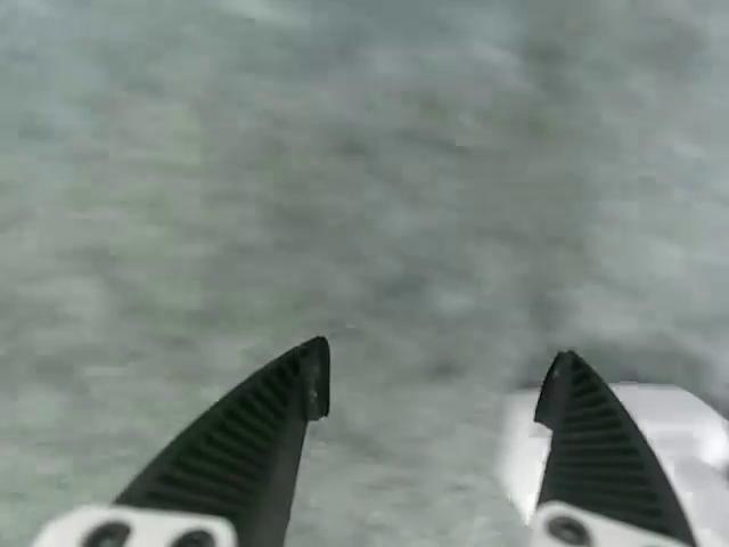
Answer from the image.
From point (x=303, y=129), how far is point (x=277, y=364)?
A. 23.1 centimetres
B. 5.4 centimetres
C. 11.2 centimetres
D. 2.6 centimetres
B.
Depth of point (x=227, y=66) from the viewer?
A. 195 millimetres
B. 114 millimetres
B.
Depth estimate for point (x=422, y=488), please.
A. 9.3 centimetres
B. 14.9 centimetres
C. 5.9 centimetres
B.
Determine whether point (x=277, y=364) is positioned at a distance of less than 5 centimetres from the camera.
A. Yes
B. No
B.
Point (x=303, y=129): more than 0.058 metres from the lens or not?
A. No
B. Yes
B.
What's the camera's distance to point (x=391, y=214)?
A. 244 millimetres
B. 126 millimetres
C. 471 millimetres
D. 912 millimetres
B.
